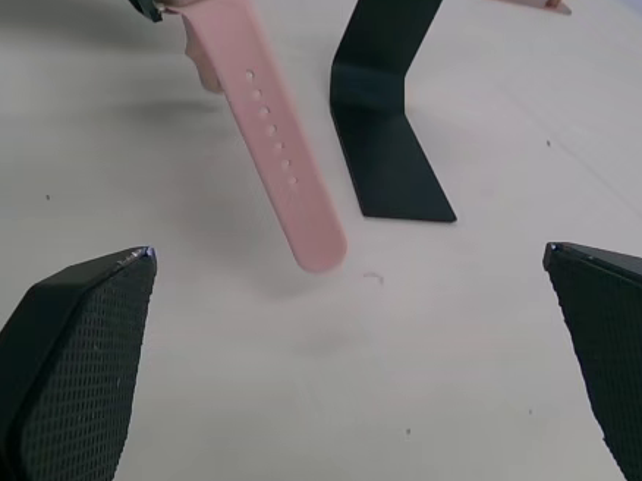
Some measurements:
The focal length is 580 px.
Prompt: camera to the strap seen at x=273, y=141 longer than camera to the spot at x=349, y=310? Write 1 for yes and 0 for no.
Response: 0

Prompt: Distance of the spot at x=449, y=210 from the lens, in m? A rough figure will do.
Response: 0.32 m

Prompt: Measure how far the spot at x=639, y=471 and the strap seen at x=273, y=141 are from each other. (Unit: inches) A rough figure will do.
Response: 6 in

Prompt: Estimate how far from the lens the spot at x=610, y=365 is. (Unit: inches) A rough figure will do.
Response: 3 in

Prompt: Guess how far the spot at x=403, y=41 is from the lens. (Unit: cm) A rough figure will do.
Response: 34 cm

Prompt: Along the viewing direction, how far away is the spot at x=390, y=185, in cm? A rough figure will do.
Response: 31 cm

